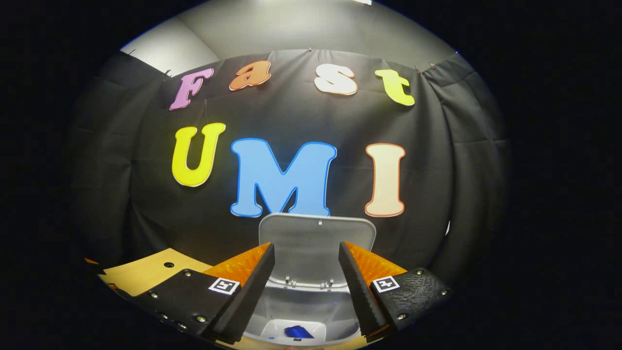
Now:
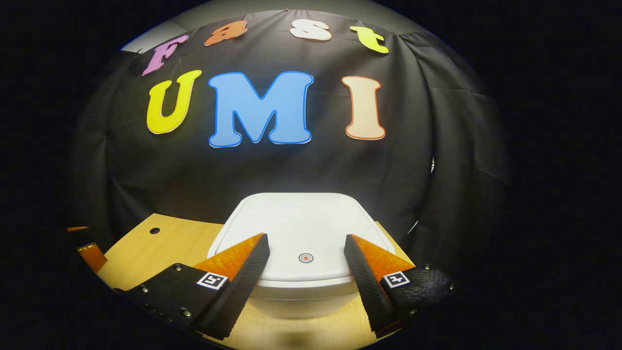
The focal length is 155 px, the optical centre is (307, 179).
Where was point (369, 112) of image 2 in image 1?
[390, 187]
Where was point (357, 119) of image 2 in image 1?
[377, 196]
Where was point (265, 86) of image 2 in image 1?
[287, 159]
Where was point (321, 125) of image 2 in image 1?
[340, 202]
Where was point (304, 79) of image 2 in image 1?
[327, 153]
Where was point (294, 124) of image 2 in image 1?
[314, 202]
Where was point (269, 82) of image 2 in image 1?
[292, 155]
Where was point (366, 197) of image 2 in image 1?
hidden
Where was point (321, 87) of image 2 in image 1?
[344, 159]
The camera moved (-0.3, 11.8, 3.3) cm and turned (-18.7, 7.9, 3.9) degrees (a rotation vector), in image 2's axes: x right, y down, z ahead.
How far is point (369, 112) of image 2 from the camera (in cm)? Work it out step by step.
Match in image 1: (390, 187)
Lens distortion: too large to triangulate
Depth ≈ 47.5 cm
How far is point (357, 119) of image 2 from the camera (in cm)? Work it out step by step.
Match in image 1: (377, 196)
Lens distortion: too large to triangulate
Depth ≈ 48.0 cm
